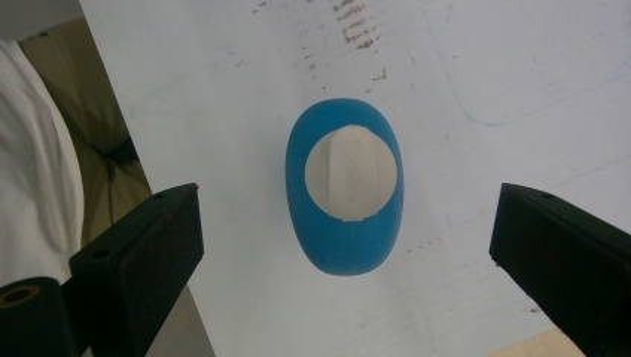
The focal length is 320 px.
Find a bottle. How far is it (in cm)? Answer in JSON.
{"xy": [346, 241], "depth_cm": 13.5}
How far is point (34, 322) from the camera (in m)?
0.05
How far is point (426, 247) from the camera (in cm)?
30.1
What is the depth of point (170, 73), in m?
0.31
